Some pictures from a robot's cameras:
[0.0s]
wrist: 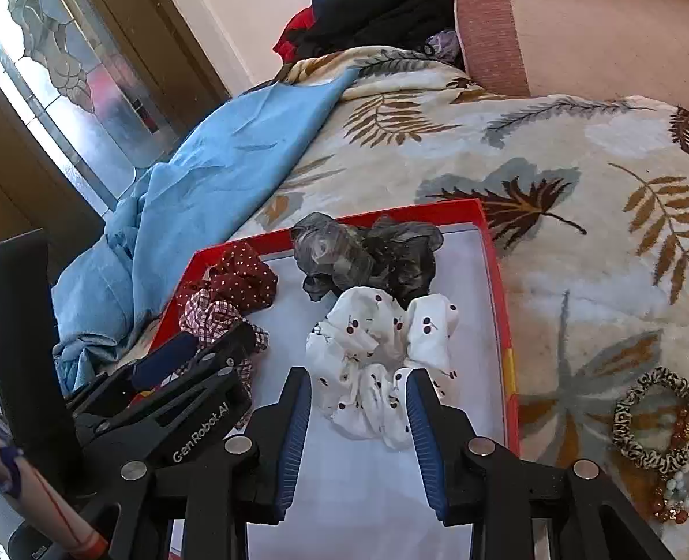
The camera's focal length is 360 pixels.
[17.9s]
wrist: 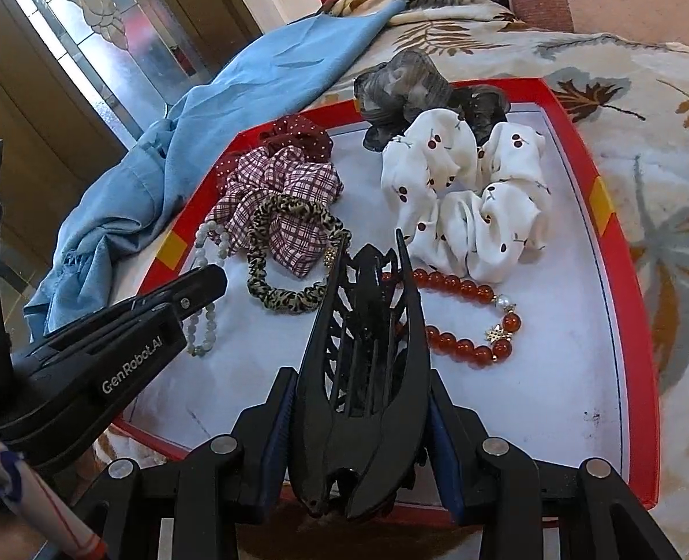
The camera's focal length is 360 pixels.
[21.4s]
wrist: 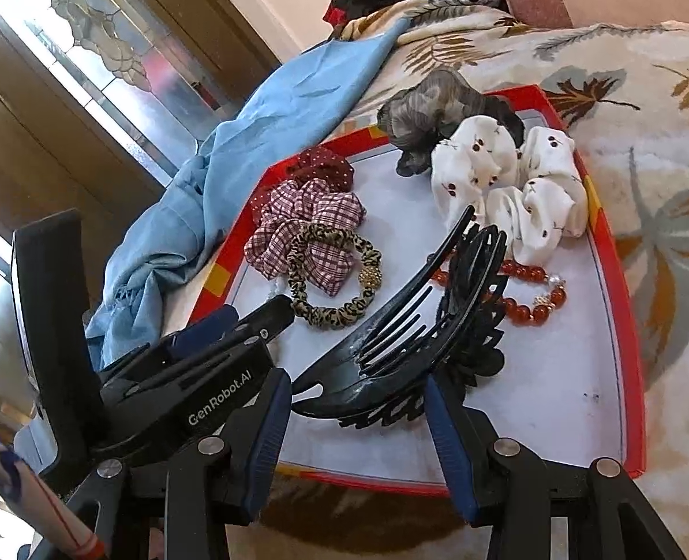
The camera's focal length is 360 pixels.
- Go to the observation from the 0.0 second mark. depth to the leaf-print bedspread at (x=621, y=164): 0.240 metres
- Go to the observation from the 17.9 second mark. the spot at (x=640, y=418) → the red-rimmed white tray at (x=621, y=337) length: 0.037 metres
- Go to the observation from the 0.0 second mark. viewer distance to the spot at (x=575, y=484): 0.057 metres
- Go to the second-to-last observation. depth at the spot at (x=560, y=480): 0.062 metres
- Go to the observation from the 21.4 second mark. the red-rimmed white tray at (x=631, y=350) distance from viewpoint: 0.093 metres
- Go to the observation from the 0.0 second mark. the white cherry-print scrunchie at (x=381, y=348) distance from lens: 0.187 metres
